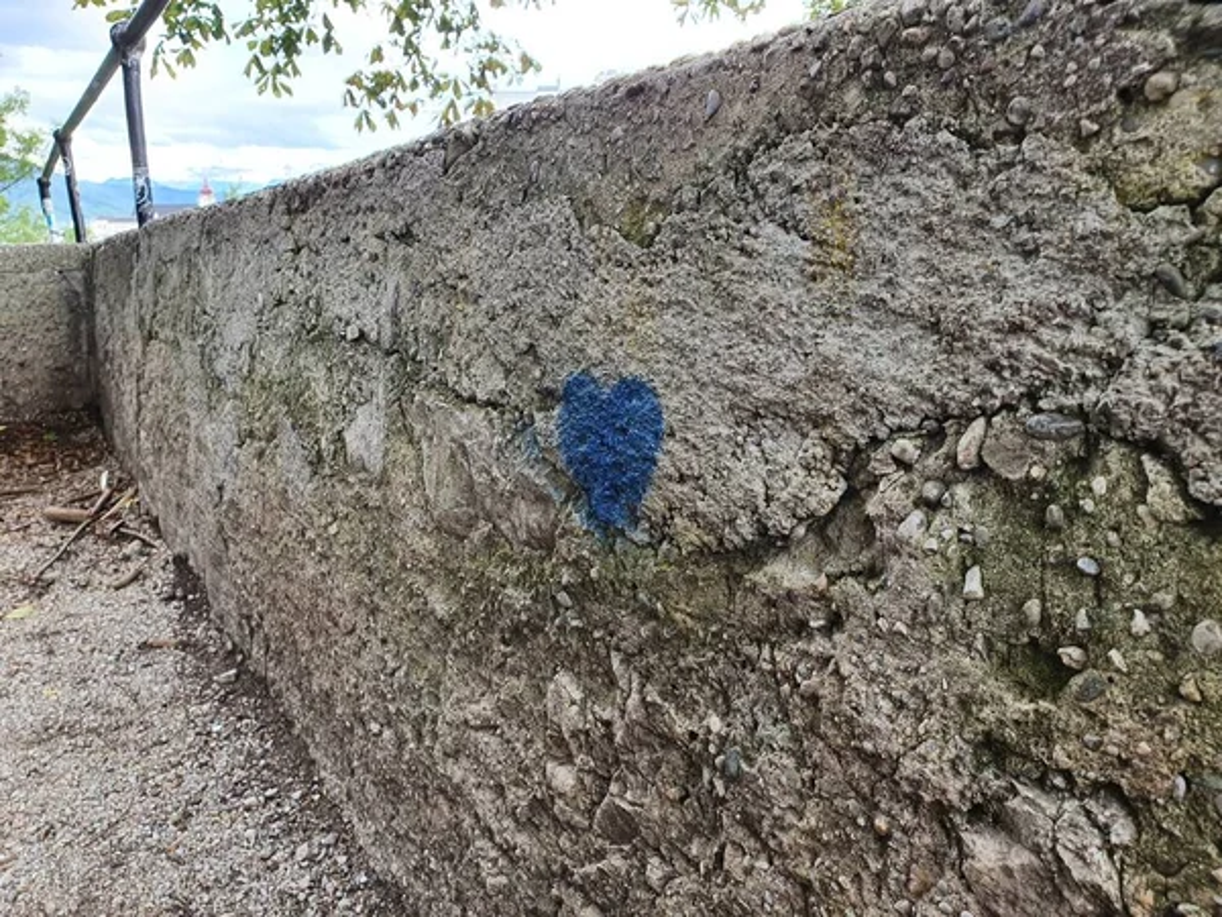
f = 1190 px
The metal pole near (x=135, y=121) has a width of three centimetres.
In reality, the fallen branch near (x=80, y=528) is two centimetres wide.
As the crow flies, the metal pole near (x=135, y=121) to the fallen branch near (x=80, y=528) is ninety-three centimetres.
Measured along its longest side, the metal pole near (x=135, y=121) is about forty-six centimetres.
